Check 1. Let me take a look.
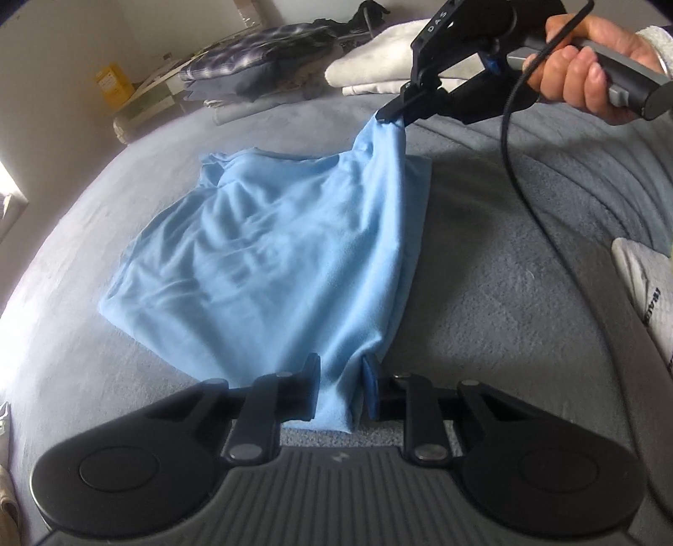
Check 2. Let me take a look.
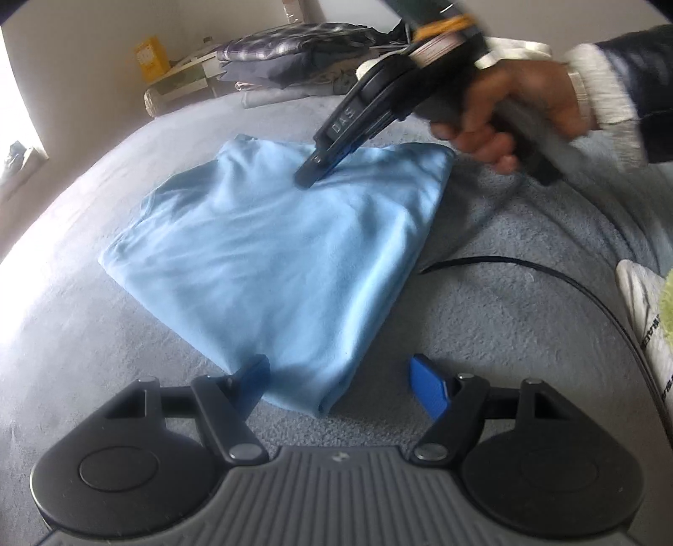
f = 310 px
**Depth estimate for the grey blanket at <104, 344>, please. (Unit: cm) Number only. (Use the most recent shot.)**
20.1

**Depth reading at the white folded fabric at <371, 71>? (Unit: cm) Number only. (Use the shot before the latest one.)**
39.2

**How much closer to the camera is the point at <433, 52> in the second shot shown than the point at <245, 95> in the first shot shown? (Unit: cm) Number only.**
32.8

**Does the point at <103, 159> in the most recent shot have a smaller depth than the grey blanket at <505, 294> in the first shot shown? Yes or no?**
no

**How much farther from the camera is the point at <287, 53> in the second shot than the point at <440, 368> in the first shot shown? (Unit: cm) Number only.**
27.4

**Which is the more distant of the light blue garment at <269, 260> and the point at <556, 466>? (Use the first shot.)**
light blue garment at <269, 260>

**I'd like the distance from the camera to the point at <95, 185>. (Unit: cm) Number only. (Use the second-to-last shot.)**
77.2

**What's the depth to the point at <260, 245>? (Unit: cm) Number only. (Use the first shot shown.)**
25.9

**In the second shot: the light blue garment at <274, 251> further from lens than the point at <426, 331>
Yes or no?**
yes

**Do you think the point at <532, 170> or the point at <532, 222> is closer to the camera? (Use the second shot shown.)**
point at <532, 170>

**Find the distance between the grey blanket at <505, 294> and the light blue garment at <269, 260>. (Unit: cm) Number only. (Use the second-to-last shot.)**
17.6

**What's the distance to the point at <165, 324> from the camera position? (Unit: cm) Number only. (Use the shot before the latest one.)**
23.2

